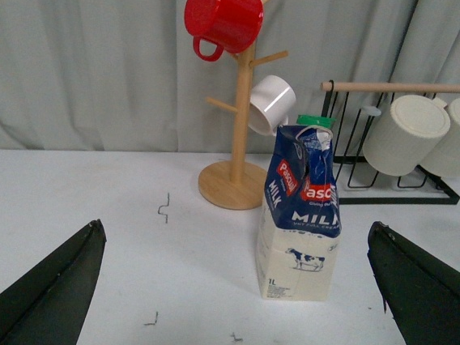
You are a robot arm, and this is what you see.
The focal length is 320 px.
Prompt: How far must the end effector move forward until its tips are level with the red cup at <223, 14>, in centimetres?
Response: 30.2

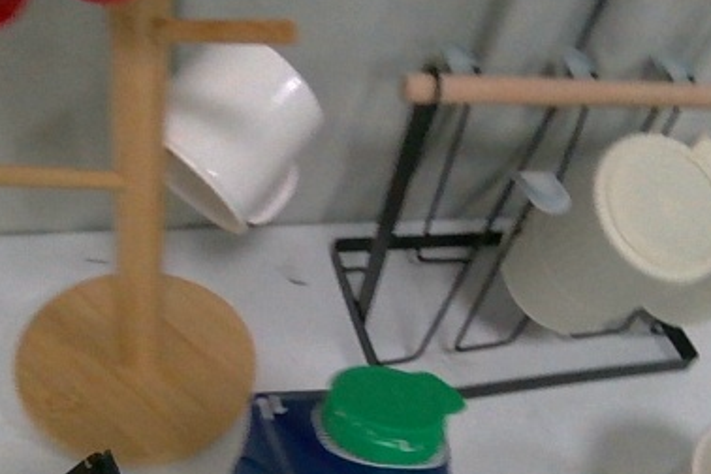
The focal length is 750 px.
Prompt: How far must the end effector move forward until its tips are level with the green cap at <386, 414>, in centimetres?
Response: 6.4

